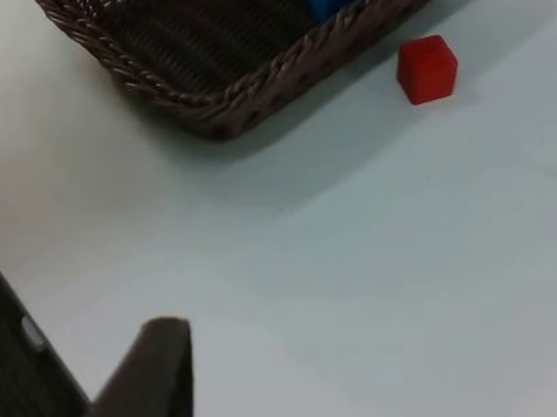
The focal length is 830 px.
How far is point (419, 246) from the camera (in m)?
0.47
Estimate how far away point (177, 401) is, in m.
0.09
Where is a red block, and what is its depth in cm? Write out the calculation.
Pixel: (427, 62)
Edges: (419, 38), (434, 98)
Size in pixels = √((434 - 419)² + (98 - 38)²) = 62 px
True size ≈ 3.9 cm
Distance from the camera = focal length × true size / size in pixels = 830 × 3.9 / 62 = 52.2 cm
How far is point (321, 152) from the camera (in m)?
0.51
